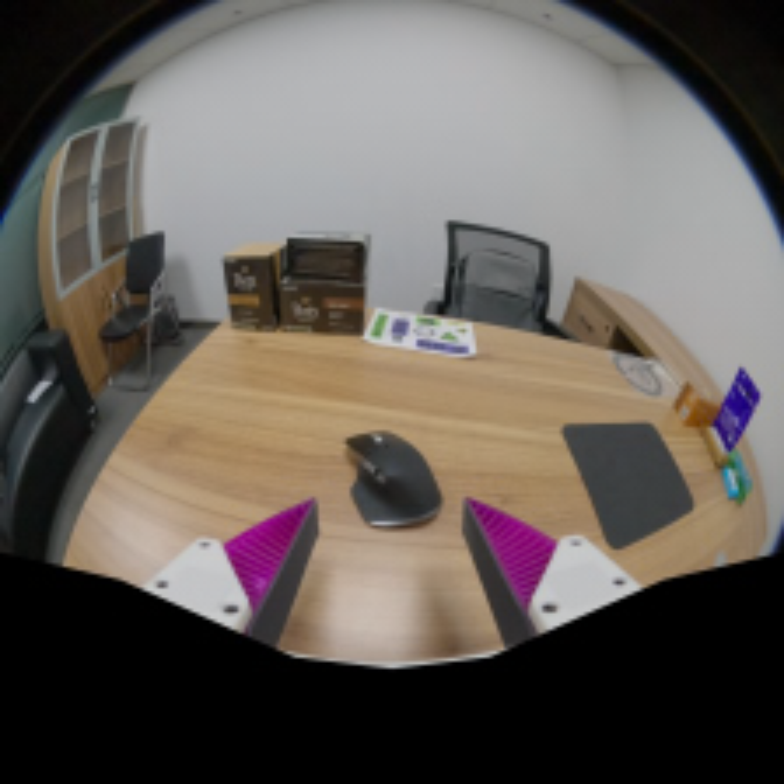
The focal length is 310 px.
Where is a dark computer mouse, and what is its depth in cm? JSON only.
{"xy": [397, 484], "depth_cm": 26.8}
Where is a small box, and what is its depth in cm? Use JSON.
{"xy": [250, 271], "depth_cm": 44.4}
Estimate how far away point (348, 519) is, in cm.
27.2
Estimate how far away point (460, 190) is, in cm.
133.0
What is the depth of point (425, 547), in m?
0.256
